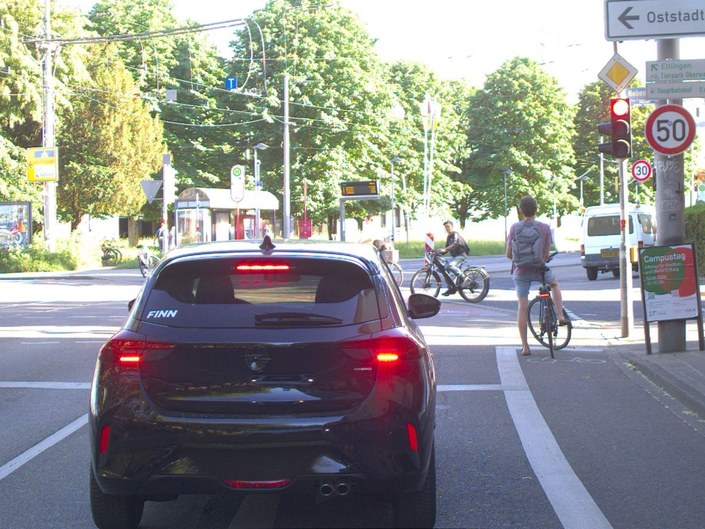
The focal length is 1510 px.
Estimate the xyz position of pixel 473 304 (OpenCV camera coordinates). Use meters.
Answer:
(2.32, 0.76, 28.90)

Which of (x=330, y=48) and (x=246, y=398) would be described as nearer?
(x=246, y=398)

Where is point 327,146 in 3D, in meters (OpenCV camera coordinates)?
(-1.30, -6.04, 77.96)

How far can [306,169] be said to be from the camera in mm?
76061

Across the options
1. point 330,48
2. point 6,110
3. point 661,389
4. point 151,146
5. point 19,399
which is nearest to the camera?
point 19,399

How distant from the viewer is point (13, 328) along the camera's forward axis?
73.8 feet

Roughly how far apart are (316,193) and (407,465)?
227 feet

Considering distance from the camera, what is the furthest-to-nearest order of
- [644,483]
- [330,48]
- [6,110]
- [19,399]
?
[330,48] > [6,110] > [19,399] > [644,483]

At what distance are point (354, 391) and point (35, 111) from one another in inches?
2127

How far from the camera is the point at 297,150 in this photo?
7741 centimetres

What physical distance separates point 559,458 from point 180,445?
373cm

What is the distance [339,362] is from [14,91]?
53.4 m

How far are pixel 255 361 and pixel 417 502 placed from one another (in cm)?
101

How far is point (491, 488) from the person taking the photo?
29.6ft

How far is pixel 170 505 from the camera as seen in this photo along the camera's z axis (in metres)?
7.44

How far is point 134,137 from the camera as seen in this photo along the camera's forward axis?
62.5 meters

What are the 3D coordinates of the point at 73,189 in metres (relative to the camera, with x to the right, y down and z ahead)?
(-11.93, -3.19, 64.75)

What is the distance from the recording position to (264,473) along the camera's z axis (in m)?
6.88

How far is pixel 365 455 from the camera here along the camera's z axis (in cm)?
691

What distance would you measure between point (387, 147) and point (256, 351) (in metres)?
71.1

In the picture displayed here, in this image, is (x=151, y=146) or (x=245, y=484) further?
(x=151, y=146)

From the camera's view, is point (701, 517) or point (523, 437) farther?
point (523, 437)

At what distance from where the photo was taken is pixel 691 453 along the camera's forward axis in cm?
1031
